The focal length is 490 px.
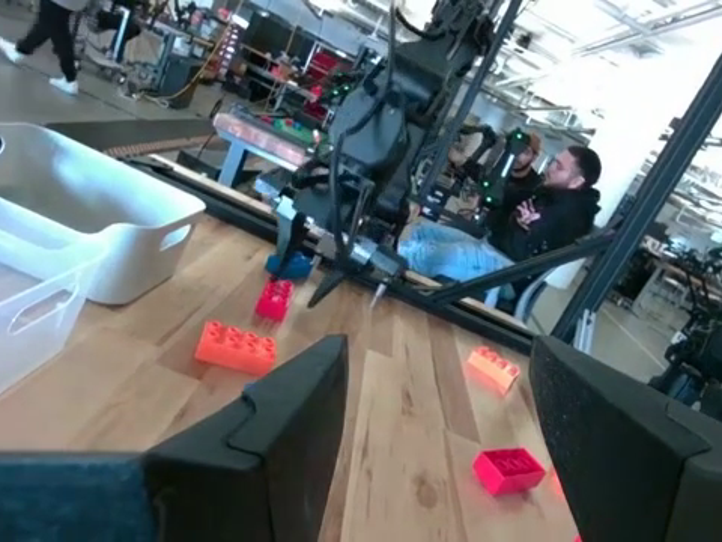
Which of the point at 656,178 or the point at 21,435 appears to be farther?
the point at 656,178

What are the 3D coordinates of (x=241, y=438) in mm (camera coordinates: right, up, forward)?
(-15, -21, 63)

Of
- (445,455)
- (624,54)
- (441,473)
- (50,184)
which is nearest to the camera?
(441,473)

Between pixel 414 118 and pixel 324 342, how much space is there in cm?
39.1

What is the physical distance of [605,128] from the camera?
4.231 metres

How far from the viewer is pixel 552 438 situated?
3.62 inches

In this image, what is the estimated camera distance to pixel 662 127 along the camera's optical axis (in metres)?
4.032

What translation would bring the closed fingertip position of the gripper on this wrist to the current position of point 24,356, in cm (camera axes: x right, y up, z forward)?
(-22.2, -3.1, 20.2)

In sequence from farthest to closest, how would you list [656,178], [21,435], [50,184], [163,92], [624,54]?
[163,92], [624,54], [656,178], [50,184], [21,435]

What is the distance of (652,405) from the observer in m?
0.070

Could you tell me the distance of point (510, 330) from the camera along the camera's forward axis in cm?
80.1

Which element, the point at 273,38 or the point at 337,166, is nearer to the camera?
the point at 337,166

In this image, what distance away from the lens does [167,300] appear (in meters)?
0.483

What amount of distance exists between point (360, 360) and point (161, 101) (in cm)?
477.3

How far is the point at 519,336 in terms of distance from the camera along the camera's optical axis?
78.6 cm

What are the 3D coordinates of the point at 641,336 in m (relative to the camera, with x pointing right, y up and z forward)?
(2.076, -0.485, 3.421)

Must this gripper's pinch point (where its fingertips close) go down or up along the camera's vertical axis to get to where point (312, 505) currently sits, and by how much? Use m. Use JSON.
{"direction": "down", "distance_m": 0.017}

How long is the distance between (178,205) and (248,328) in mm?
150

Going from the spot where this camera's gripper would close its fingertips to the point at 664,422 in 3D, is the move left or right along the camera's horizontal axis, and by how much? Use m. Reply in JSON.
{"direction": "right", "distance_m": 0.023}

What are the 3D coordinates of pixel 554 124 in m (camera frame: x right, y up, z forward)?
(1.777, 1.347, 4.338)

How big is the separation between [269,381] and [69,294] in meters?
0.296

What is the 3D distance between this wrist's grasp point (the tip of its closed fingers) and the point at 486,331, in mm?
683

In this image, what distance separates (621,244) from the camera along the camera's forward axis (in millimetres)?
701

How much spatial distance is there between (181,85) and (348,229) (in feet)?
15.465

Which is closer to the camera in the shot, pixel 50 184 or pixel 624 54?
pixel 50 184

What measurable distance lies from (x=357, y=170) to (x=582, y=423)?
0.378 meters

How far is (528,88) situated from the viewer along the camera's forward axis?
4.491 metres
